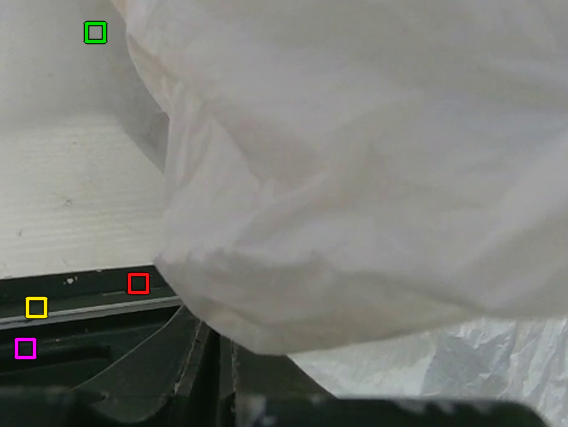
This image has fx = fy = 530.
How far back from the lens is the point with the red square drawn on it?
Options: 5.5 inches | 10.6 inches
10.6 inches
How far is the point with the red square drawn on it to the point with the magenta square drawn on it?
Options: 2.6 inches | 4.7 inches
2.6 inches
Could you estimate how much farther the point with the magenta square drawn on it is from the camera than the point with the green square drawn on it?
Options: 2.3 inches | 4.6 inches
2.3 inches
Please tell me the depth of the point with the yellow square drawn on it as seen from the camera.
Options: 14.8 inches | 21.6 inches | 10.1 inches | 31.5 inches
10.1 inches
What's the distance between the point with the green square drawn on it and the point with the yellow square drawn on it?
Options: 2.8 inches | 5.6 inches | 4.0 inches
5.6 inches
